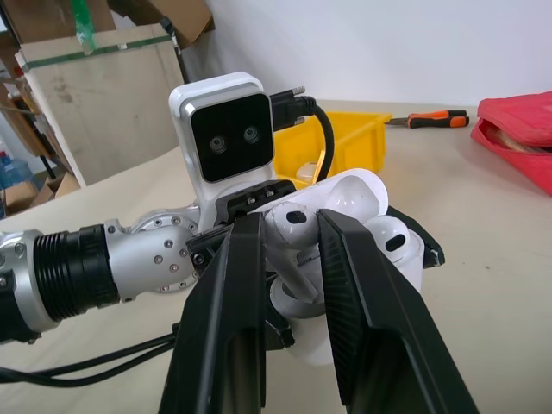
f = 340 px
Prompt: Work out how far the earbud at (291, 226) is from the camera's viewpoint.
Response: roughly 0.098 metres

Prompt: Out of the spot at pixel (519, 120) and the spot at pixel (83, 70), which is closer in?
Response: the spot at pixel (519, 120)

Prompt: Could you work out the distance between the earbud at (291, 226) and the spot at pixel (181, 217)?
Response: roughly 0.150 metres

